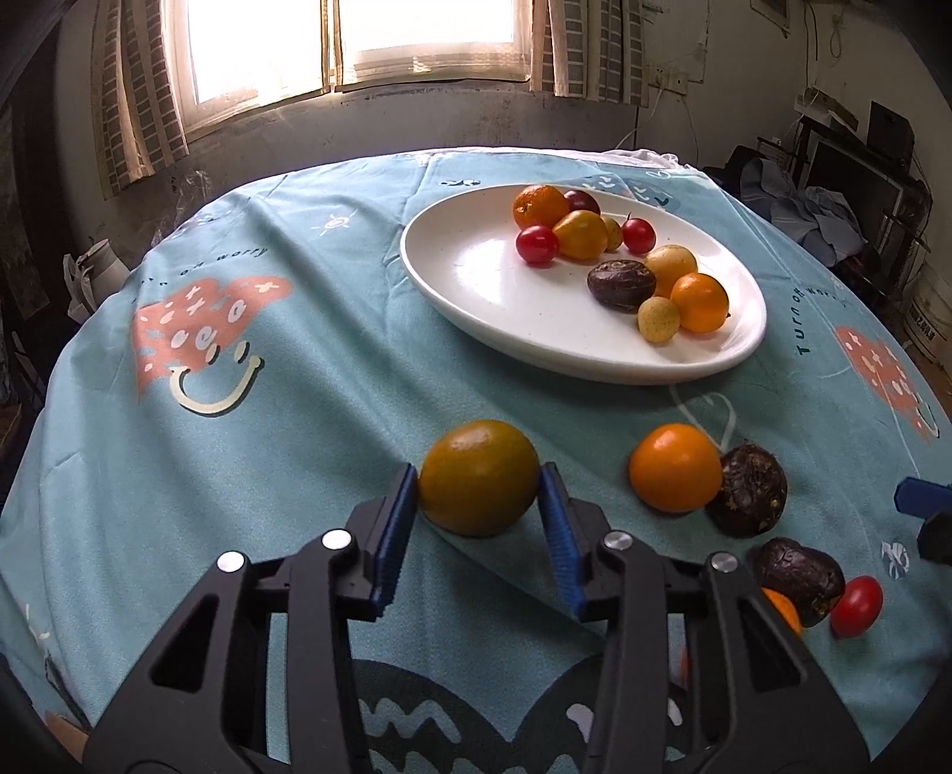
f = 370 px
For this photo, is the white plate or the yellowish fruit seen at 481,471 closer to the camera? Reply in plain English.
Pretty sure it's the yellowish fruit.
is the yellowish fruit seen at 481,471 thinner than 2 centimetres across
No
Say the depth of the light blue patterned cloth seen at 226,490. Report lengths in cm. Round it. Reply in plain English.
Around 13 centimetres.
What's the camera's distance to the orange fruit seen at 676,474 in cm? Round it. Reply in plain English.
It's about 12 centimetres away.
